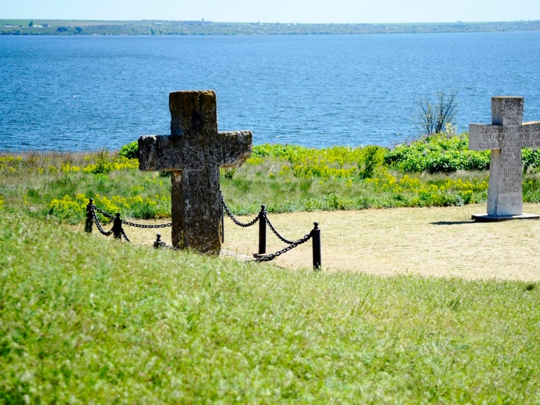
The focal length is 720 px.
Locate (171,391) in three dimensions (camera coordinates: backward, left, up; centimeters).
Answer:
(-512, 70, -134)

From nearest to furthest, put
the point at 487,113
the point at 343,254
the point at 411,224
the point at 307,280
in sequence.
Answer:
the point at 307,280 < the point at 343,254 < the point at 411,224 < the point at 487,113

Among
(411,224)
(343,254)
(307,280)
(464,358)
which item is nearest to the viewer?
(464,358)

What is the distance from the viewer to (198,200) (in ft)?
34.0

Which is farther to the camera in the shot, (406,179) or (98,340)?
(406,179)

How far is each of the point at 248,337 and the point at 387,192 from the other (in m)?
13.2

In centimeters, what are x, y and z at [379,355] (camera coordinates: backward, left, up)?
(-652, -99, -139)

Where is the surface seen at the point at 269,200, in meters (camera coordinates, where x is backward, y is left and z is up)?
(-17.97, 0.01, 0.05)

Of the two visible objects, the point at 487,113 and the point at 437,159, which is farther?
the point at 487,113

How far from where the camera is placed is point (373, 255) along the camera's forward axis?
12.4 meters

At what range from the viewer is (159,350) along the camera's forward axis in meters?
5.64

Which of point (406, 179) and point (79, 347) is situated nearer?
point (79, 347)

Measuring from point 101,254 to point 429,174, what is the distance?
16.2 meters

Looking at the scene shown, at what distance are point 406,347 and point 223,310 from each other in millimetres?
1788

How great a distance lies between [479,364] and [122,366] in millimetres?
3364

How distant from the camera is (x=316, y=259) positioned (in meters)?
10.9

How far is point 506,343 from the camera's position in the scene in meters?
7.37

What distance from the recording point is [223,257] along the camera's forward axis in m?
10.6

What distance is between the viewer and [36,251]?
22.9 ft

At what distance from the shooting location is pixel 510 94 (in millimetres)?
74214

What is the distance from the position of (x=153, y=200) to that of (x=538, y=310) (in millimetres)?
10039

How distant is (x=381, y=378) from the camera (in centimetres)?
613

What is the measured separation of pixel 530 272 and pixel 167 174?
12.3 metres
